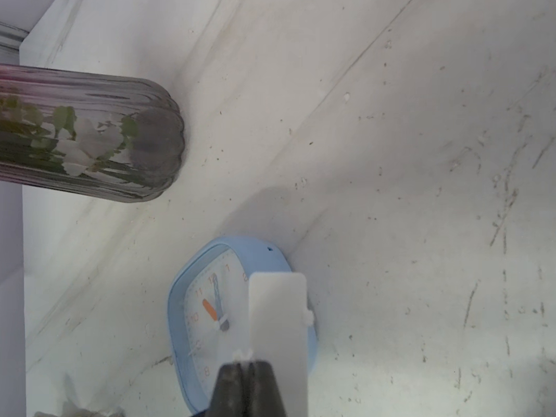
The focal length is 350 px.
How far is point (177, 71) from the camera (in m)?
0.313
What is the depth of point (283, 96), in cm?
23.6
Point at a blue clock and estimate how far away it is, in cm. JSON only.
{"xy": [209, 292], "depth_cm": 23.1}
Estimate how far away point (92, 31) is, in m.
0.427
